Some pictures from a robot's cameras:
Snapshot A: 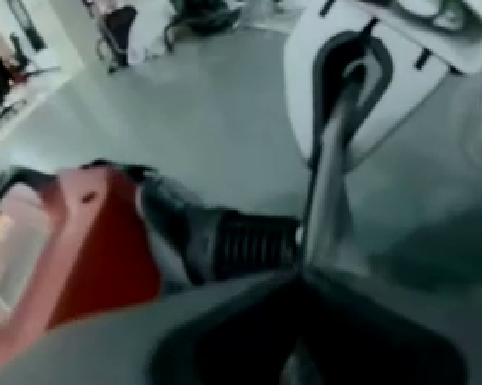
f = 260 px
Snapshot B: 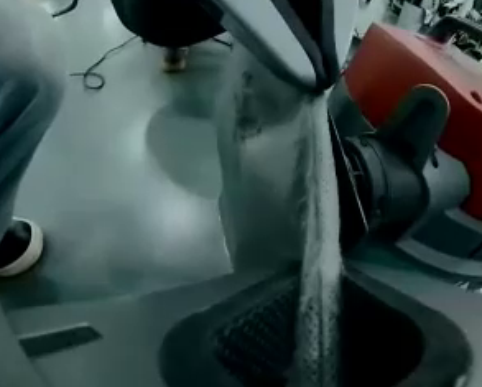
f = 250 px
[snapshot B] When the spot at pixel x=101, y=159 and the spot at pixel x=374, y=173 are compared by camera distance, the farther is the spot at pixel x=101, y=159.
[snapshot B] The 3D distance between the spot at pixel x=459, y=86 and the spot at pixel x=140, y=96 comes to 82.9 cm.
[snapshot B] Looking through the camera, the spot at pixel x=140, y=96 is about 75.6 cm away.
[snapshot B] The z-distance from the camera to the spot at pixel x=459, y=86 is 9.9 cm.
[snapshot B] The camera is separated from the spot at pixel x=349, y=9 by 9.3 cm.
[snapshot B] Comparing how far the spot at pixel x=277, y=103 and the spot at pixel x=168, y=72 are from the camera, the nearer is the spot at pixel x=277, y=103.
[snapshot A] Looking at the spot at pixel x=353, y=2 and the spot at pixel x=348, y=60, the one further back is the spot at pixel x=348, y=60.
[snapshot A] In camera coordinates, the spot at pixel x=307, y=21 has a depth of 12.5 cm.
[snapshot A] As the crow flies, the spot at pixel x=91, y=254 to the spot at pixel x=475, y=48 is 23.5 cm.
